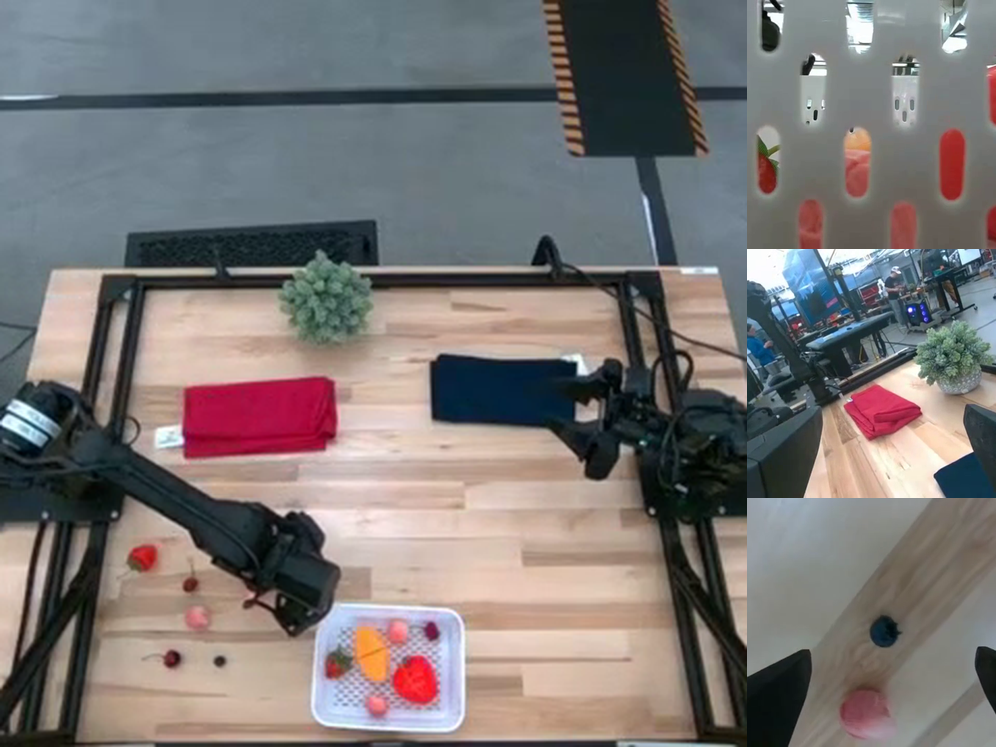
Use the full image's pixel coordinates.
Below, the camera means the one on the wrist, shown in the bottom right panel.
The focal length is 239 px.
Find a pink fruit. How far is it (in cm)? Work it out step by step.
Pixel: (867, 714)
Opposite edges: (839, 714), (889, 714)
Size in pixels = 889 - 839 = 50 px
Physical size ≈ 2.7 cm
Distance = focal length * physical size / size in pixels = 239 * 2.7 / 50 = 12.9 cm
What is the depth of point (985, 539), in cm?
11.2
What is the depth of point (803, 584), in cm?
11.5
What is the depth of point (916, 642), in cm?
12.9
